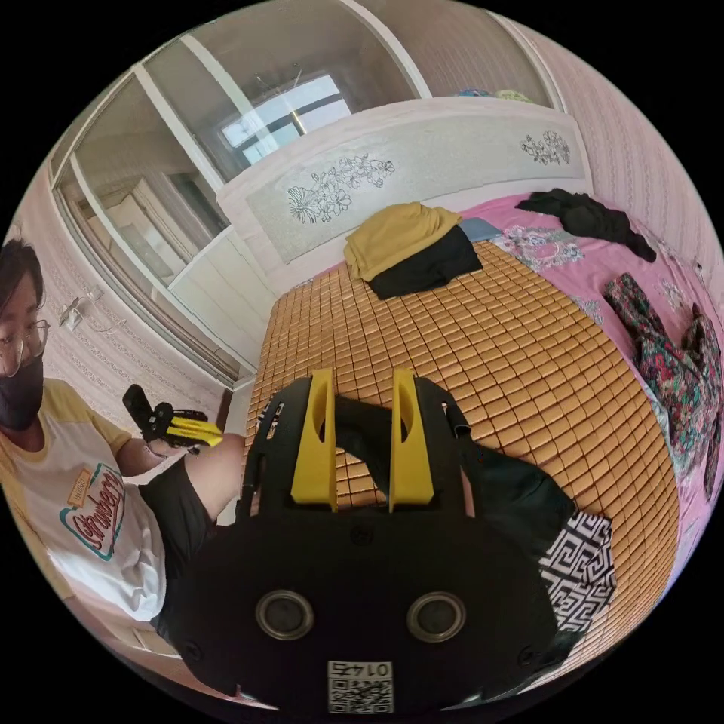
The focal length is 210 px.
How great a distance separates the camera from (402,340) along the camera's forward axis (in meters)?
0.44

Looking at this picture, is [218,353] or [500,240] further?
[218,353]

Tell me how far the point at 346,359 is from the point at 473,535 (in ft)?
1.43

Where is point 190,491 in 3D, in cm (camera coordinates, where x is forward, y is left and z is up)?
(35.8, 41.3, -29.2)

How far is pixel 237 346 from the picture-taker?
4.253 feet

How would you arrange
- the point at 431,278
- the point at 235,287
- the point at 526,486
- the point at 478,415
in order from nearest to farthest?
the point at 526,486 < the point at 478,415 < the point at 431,278 < the point at 235,287

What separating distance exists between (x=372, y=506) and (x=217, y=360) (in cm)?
169.7

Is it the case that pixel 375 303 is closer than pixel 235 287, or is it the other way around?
pixel 375 303

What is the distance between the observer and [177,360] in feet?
3.81

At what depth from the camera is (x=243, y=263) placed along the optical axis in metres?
0.88

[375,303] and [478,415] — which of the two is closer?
[478,415]

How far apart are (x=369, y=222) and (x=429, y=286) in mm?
309

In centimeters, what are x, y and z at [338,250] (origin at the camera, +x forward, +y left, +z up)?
(75.8, 9.1, 46.8)

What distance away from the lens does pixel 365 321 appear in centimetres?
52.0

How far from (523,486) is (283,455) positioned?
0.30 meters

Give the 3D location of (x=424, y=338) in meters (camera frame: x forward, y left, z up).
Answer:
(0.414, -0.127, 0.063)

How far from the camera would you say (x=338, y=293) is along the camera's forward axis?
0.65 m

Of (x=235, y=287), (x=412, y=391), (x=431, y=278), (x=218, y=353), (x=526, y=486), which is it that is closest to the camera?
(x=412, y=391)

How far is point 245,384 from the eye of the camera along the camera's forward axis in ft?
4.99

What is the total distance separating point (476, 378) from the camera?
32.4 cm

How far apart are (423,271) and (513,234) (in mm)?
406

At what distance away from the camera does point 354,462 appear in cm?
32.8

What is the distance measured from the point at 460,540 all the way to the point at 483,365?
1.136 feet
